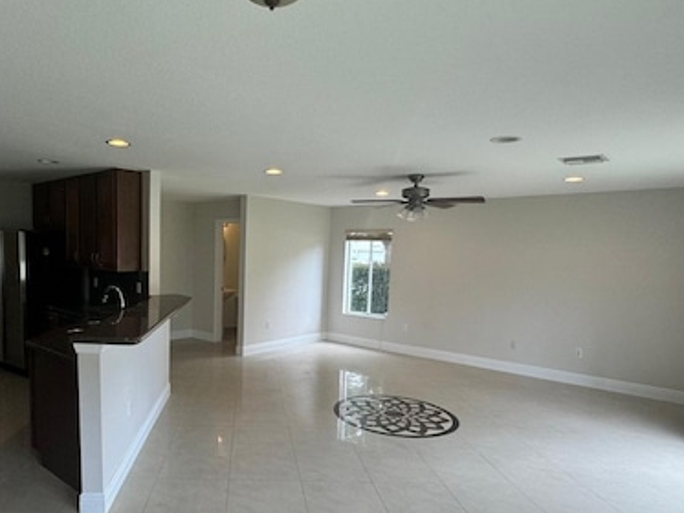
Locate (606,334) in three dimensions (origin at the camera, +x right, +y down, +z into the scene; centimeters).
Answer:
(301, 97, 623)

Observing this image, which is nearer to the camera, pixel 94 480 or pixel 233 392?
pixel 94 480

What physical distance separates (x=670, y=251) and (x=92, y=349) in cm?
601

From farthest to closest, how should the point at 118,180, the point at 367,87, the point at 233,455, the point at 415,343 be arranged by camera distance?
the point at 415,343 → the point at 118,180 → the point at 233,455 → the point at 367,87

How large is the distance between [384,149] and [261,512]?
2626 mm

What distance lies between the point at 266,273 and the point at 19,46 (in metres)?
5.46

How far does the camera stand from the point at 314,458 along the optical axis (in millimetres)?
3490

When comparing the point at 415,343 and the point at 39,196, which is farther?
the point at 415,343

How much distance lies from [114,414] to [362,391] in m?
3.24

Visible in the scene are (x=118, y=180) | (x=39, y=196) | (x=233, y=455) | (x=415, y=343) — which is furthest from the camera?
(x=415, y=343)

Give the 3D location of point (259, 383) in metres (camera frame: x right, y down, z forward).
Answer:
(-1.01, 1.52, 5.40)

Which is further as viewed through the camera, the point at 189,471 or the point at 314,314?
the point at 314,314

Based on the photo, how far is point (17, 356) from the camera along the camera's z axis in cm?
501

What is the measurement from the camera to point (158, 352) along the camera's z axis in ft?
14.0

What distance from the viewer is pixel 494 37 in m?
1.89

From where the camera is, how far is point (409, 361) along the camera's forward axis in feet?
23.3

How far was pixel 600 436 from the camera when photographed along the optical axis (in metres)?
4.60

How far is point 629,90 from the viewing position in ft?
8.24

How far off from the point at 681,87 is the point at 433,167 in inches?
83.0

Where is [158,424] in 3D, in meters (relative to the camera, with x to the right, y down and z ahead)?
(-1.64, 1.50, 3.87)

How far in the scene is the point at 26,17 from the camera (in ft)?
4.95

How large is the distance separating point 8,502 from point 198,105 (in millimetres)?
2586

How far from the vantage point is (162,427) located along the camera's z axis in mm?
3801
